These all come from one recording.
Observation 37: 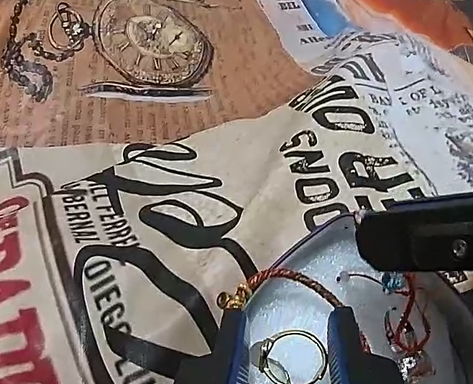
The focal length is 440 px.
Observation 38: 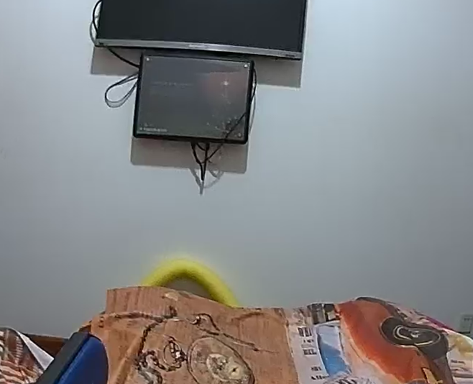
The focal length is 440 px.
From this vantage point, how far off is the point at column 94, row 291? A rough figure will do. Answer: 160 centimetres
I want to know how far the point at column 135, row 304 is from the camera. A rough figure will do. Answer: 85 centimetres
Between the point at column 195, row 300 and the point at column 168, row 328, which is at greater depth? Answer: the point at column 195, row 300
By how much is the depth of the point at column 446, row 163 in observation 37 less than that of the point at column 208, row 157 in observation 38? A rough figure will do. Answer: 134 centimetres
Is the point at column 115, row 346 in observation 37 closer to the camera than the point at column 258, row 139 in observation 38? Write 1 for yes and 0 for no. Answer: 1
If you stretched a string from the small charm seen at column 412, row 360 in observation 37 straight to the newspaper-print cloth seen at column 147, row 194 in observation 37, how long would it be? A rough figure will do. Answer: 17 centimetres
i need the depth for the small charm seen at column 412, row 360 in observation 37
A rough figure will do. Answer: 14 centimetres
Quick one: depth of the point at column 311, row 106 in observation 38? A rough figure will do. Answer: 159 centimetres
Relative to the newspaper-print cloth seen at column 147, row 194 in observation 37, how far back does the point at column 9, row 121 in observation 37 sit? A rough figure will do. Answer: 9 centimetres
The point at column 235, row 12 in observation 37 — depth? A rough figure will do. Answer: 53 centimetres
